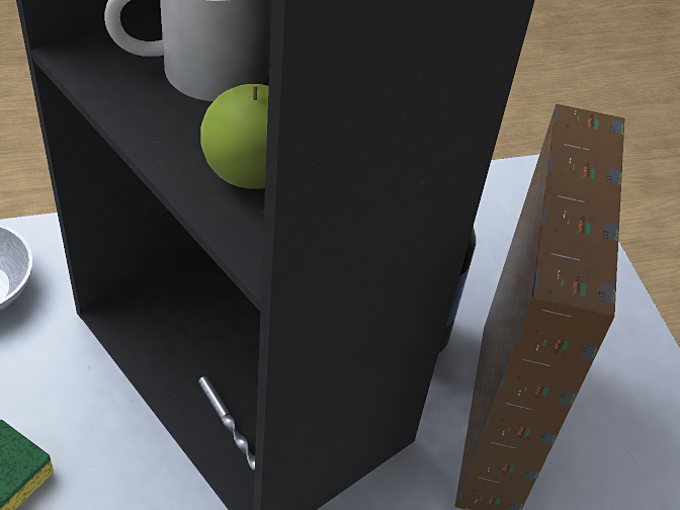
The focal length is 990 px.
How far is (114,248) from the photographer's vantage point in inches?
35.22

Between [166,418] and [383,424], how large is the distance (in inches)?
7.71

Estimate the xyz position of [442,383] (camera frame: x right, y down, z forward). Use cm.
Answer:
(9.5, 11.9, 91.7)

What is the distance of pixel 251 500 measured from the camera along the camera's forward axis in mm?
815

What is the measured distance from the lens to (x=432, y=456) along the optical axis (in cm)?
86.5

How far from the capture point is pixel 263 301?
56.0 cm

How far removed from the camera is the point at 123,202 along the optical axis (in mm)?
863

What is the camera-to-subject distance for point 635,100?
7.405 ft

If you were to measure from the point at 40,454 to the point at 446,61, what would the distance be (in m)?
0.496

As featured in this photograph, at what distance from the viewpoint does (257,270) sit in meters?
0.581

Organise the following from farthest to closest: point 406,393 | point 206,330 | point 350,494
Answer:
1. point 206,330
2. point 350,494
3. point 406,393

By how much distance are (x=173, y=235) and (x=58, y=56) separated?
276 mm

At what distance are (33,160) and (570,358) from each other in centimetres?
154.4

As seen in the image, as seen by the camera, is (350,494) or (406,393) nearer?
(406,393)

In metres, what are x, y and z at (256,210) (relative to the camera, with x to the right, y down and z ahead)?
(-0.052, -0.027, 0.612)

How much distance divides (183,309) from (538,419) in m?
0.373

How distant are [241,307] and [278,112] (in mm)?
513

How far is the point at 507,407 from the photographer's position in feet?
2.337

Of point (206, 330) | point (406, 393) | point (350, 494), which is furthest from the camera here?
point (206, 330)

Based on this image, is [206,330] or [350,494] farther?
[206,330]

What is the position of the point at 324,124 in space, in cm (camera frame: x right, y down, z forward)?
(-0.8, -6.3, 47.6)

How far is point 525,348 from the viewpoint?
0.659 m
